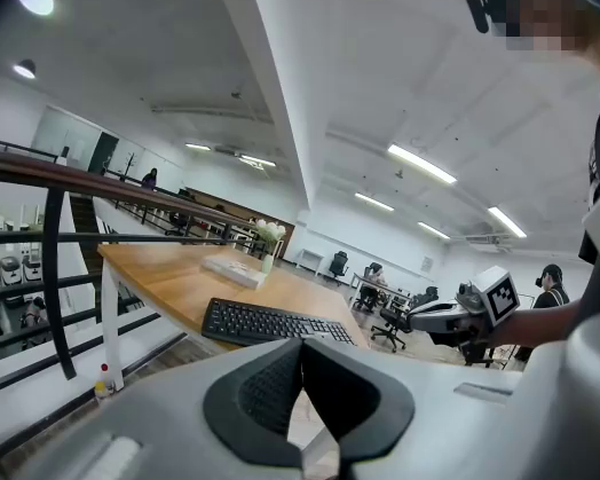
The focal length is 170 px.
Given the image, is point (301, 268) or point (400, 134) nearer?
point (400, 134)

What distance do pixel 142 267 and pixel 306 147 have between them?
9.569 feet

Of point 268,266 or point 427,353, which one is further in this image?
point 427,353

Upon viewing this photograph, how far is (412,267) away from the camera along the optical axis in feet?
18.937

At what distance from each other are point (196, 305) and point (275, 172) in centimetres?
640.9

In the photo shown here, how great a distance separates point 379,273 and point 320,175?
3482 millimetres

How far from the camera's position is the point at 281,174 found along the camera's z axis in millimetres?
6191

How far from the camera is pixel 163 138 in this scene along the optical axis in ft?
15.440

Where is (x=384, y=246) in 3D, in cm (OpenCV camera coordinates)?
(308.0, 21.9, 593.9)

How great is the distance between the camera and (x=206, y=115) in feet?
12.862

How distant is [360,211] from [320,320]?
6.073m

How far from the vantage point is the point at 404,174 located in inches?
151.78

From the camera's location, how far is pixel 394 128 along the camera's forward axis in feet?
9.098

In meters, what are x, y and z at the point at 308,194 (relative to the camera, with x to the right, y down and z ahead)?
(0.238, -1.287, 4.771)

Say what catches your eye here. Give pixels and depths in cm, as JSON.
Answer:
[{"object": "keyboard", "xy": [275, 322], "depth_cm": 44.8}]

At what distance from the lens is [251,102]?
124.51 inches

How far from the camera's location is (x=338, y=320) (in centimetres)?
72.4
